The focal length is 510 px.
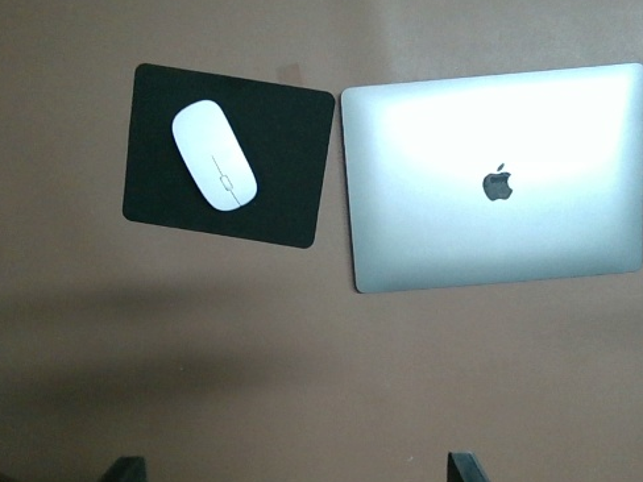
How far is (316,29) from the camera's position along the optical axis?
519mm

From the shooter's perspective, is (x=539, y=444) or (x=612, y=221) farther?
(x=539, y=444)

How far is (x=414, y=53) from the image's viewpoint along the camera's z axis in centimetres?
51.7

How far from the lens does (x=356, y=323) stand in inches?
21.67

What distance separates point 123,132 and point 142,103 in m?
0.04

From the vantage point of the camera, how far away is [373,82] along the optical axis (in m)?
0.52

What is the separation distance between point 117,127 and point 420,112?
0.31 meters

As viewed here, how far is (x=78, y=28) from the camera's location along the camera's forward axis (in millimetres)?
529

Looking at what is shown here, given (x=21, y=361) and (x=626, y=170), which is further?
(x=21, y=361)

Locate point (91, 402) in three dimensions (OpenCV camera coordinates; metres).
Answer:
(-0.262, 0.184, 0.575)

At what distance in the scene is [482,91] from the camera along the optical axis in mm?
514

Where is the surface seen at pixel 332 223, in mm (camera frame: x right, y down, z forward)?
(12, -18, 539)

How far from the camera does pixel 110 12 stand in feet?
1.73

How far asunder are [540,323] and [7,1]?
2.106ft

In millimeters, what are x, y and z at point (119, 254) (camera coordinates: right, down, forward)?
(-218, 15, 554)

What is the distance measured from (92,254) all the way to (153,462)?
0.818 ft

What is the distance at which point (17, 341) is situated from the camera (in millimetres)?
570

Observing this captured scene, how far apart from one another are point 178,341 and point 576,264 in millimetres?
436

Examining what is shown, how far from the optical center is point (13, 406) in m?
0.58

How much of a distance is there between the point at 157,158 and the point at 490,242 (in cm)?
35.8
